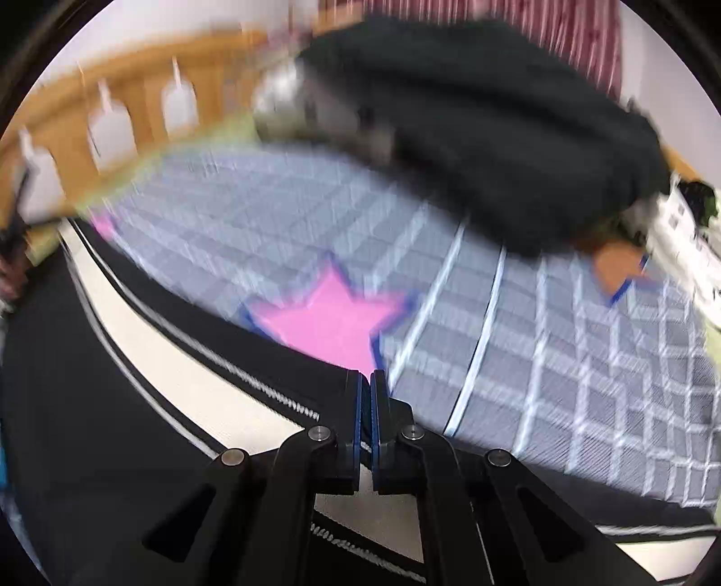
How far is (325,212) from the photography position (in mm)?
284

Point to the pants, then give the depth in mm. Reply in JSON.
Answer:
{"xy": [149, 352], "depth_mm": 147}

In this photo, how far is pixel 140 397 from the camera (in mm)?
120

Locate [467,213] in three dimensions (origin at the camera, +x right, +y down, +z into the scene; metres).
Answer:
(0.112, -0.103, 0.281)

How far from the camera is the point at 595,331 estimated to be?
17.8 cm

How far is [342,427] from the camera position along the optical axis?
83mm

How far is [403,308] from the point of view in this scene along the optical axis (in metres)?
0.19

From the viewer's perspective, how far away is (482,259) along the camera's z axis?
0.23 metres

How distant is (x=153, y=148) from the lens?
52.6 centimetres

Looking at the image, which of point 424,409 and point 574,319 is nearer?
point 424,409

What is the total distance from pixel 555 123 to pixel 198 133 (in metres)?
0.95

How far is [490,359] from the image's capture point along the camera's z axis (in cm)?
16.3

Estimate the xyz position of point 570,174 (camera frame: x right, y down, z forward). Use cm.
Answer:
(18.6, -12.1, 18.0)

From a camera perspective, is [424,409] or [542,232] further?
[542,232]

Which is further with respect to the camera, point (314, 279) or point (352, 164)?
point (352, 164)

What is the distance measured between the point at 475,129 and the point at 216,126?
3.003 feet

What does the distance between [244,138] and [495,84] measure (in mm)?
668

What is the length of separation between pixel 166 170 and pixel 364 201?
504 millimetres
